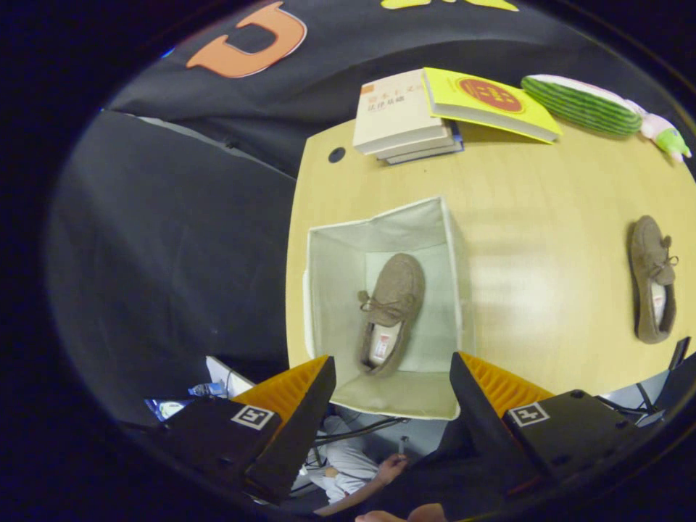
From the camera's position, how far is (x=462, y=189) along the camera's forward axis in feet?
1.262

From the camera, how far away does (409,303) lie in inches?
13.98

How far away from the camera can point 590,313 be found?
0.210 meters

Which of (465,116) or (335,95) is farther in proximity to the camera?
(335,95)

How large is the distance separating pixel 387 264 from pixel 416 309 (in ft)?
0.321

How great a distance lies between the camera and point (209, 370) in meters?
0.823

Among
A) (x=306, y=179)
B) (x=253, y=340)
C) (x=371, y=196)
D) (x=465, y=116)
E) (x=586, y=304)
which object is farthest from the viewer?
(x=253, y=340)

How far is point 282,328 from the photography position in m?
1.111

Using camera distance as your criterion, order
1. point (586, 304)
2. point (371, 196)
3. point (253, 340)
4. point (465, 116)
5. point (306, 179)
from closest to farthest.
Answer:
point (586, 304)
point (465, 116)
point (371, 196)
point (306, 179)
point (253, 340)

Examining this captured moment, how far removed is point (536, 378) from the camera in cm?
24.0

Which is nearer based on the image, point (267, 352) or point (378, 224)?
point (378, 224)

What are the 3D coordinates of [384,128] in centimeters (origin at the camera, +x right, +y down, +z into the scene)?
(5.3, -27.6, 36.5)

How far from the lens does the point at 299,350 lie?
51.1 centimetres

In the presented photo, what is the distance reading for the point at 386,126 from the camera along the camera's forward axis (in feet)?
1.194

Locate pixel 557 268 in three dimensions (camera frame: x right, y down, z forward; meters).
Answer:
(0.321, 0.010, 0.263)

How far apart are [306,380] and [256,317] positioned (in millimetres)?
1012

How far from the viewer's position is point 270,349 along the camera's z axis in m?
1.063

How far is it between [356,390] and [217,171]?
93.8cm

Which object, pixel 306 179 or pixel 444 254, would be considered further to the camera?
pixel 306 179

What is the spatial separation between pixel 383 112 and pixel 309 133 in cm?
46.6

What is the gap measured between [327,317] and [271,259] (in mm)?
800

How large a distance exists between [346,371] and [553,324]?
33.8cm

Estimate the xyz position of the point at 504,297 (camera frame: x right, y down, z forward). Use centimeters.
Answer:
(24.1, 6.5, 30.7)
